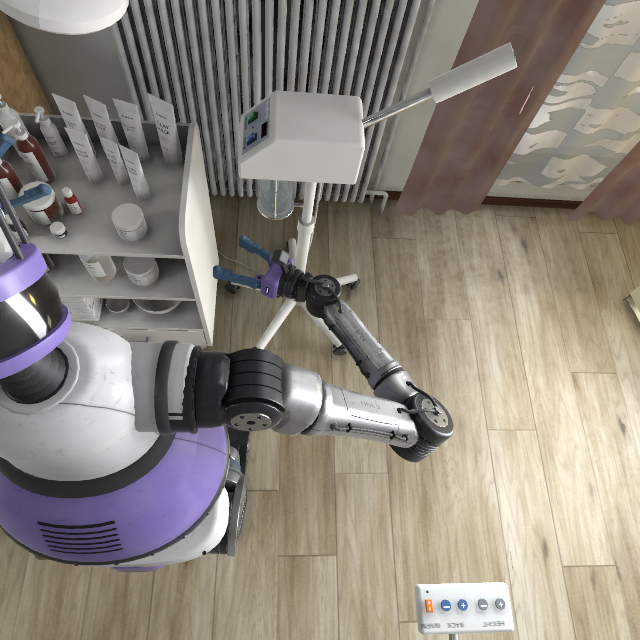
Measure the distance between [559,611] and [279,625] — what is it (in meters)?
0.903

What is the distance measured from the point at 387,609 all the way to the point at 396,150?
64.07 inches

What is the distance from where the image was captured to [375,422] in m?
0.803

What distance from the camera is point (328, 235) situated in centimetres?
215.0

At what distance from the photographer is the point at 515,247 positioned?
7.297 feet

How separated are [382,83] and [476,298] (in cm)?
95.4

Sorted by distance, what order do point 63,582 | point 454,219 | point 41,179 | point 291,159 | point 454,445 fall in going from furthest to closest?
point 454,219
point 454,445
point 63,582
point 41,179
point 291,159

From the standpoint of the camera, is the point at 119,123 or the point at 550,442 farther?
the point at 550,442

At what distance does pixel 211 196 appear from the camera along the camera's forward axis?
2172 millimetres

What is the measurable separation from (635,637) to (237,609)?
1277mm

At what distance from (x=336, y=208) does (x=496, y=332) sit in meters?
0.849

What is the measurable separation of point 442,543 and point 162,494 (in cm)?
120.6

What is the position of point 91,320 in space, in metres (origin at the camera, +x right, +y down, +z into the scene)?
(-0.742, 0.002, 1.650)

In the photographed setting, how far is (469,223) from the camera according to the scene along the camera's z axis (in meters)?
2.253

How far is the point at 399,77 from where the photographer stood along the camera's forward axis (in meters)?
1.688

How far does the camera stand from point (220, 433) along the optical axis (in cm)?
92.9

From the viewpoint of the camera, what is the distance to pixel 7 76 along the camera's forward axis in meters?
1.485

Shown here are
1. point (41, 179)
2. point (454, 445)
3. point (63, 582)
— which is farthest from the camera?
point (454, 445)

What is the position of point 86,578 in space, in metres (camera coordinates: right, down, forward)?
(-0.711, 0.787, 1.548)

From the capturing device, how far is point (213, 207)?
2.150 m

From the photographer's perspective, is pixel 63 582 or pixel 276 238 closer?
pixel 63 582

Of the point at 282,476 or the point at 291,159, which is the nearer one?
the point at 291,159

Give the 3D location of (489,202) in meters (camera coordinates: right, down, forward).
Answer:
(0.764, -0.529, 2.291)
